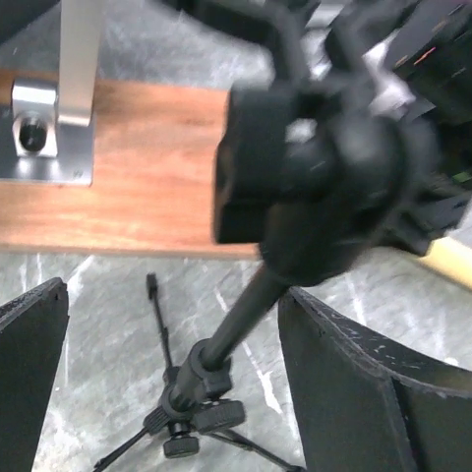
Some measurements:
lateral correction for the stand at (246, 316)	Right
viewer distance to the stand at (246, 316)	13 cm
